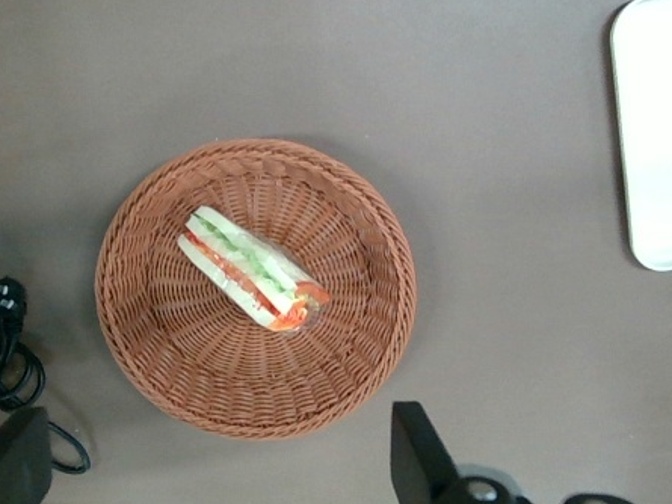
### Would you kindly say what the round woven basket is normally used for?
Holding or serving items

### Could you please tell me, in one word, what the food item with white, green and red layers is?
Sandwich

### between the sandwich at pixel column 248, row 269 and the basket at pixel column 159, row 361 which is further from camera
the basket

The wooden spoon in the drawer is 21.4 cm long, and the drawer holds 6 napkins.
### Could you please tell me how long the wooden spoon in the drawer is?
The wooden spoon in the drawer is 21.4 cm long.

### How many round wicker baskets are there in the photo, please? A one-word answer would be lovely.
One

